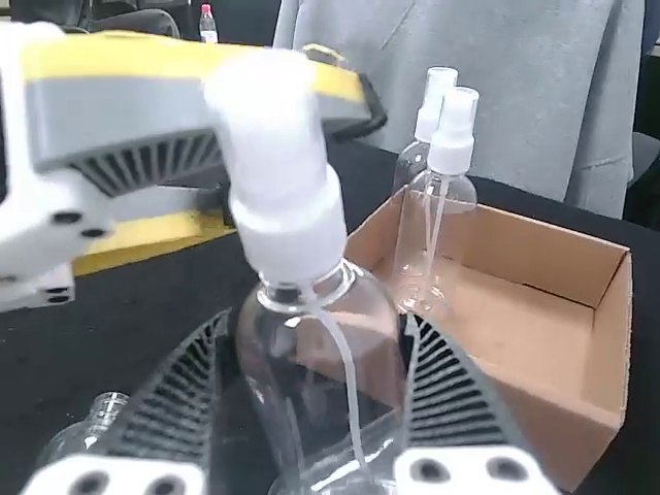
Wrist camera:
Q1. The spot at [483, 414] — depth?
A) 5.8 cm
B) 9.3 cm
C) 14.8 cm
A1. B) 9.3 cm

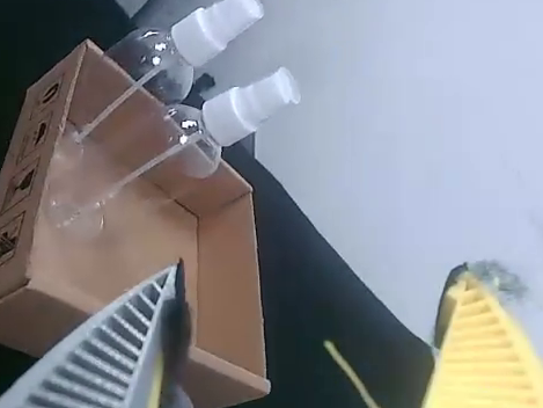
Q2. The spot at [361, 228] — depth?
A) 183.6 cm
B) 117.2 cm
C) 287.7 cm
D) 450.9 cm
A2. B) 117.2 cm

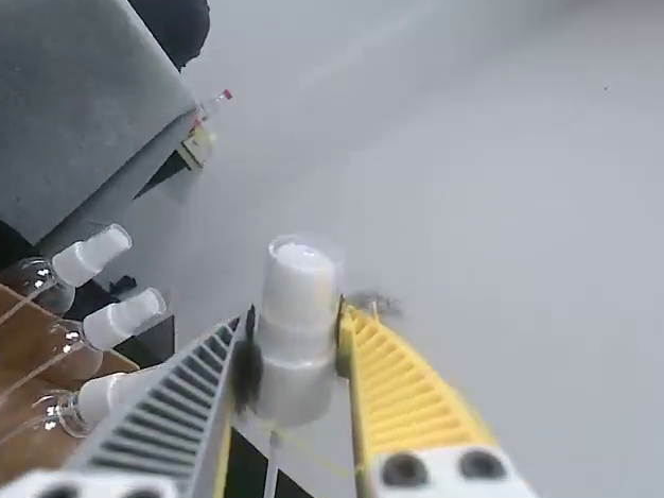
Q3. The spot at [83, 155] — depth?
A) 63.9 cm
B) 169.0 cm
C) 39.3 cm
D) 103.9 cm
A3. A) 63.9 cm

